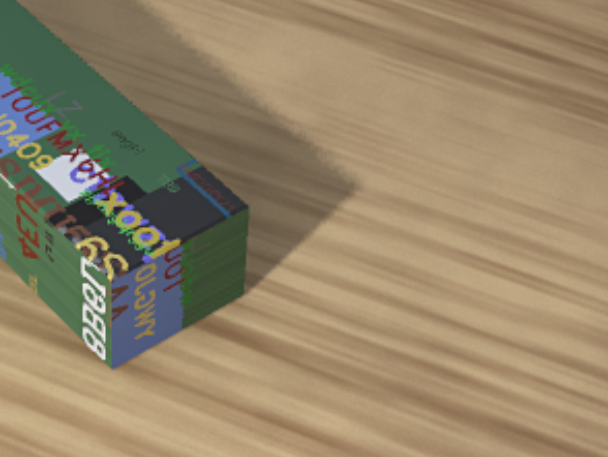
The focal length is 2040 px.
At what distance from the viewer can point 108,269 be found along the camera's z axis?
0.514m

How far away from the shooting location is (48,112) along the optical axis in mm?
555

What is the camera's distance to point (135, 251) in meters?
0.520

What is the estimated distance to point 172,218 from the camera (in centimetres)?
52.9

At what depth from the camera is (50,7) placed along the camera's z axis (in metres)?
0.642

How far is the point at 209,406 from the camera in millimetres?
531

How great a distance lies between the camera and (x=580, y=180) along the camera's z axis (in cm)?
60.1
